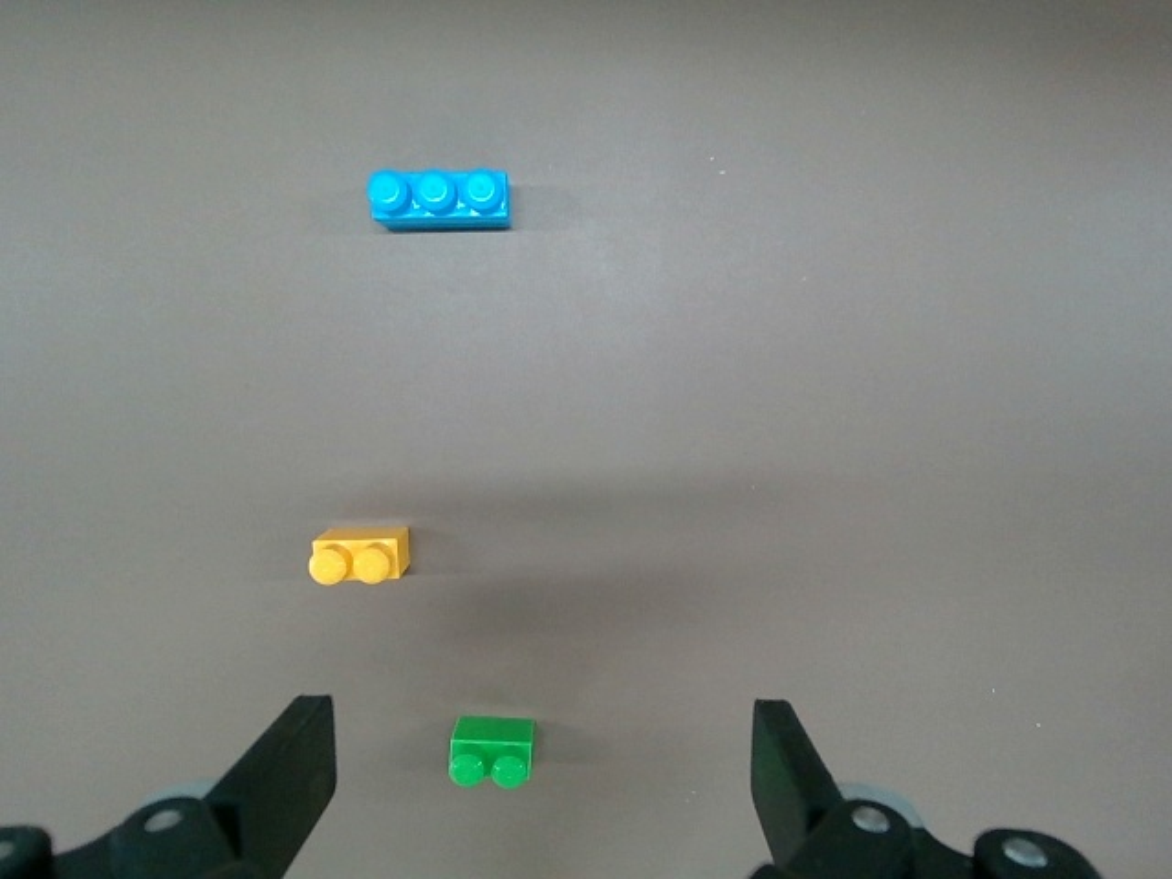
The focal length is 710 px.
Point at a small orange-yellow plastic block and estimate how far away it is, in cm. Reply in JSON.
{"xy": [368, 557], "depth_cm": 50.9}
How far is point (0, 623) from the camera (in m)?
0.56
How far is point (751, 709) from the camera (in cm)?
59.6
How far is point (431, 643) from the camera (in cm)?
57.8
